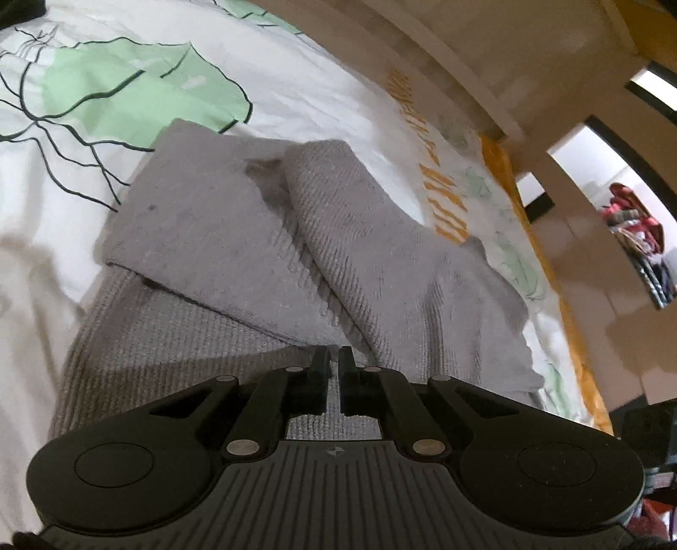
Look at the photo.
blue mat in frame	No.
pixel of the grey ribbed knit sweater	(x=237, y=254)
the surface at (x=457, y=103) to the surface at (x=389, y=238) straight line	105.0cm.
distance from camera to the surface at (x=183, y=262)	12.8cm.
pixel of the bed sheet	(x=106, y=85)
